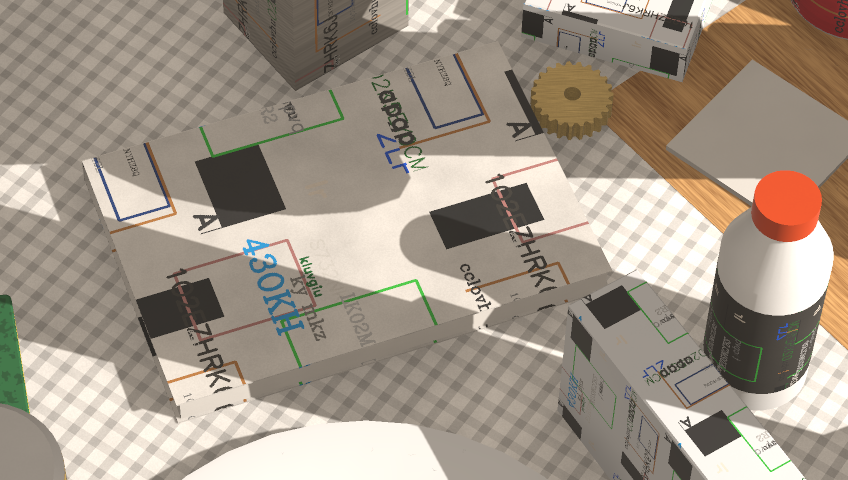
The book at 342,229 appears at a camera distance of 144 centimeters.
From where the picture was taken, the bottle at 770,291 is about 132 centimeters away.
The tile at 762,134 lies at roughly 149 centimeters from the camera.
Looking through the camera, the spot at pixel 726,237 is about 134 centimeters away.
